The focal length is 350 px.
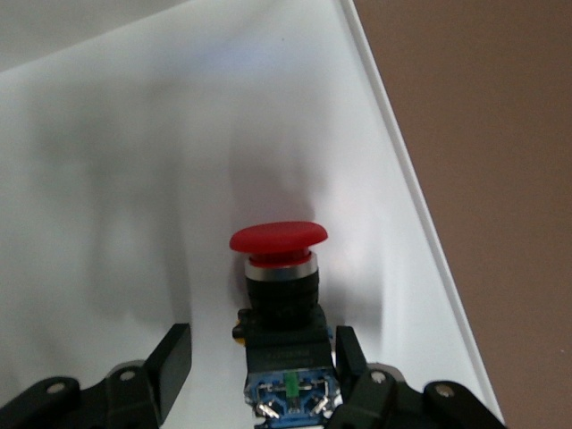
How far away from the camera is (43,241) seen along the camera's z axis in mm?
165

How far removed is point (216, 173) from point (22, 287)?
4.35 inches

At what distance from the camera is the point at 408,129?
283 mm

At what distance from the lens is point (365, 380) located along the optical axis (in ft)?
0.361

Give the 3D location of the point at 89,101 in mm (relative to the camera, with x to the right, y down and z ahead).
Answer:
(-92, -53, 158)

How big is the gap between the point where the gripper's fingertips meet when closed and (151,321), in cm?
5.8

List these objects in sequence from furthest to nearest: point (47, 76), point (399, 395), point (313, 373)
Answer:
point (47, 76), point (313, 373), point (399, 395)

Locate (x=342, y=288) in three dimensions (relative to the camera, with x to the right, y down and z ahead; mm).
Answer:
(27, 36, 170)

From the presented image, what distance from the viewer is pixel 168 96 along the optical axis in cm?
15.7

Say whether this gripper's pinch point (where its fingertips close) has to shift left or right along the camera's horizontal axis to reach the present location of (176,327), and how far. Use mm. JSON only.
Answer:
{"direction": "left", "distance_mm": 37}

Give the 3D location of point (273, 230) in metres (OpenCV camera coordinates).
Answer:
(-0.006, 0.006, 0.143)

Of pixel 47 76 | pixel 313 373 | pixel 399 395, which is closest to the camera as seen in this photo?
pixel 399 395

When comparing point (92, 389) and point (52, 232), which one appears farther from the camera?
point (52, 232)

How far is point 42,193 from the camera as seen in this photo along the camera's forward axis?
0.534 ft

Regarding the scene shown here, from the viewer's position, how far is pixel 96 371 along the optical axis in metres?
0.173

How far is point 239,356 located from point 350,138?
0.394ft

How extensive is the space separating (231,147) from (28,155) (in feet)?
0.316

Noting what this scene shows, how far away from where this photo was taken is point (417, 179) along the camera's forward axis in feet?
0.942

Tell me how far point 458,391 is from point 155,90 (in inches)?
6.52

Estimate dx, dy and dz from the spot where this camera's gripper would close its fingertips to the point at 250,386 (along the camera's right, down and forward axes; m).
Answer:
(-0.004, 0.009, -0.026)

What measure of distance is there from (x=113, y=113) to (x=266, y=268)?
0.102 metres

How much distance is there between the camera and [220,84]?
157 mm

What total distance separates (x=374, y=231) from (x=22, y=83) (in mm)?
178

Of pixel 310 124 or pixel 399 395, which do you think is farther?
pixel 310 124

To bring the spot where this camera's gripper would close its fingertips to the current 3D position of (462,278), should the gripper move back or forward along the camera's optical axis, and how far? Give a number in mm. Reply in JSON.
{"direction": "forward", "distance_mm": 125}

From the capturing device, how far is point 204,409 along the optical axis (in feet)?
0.573
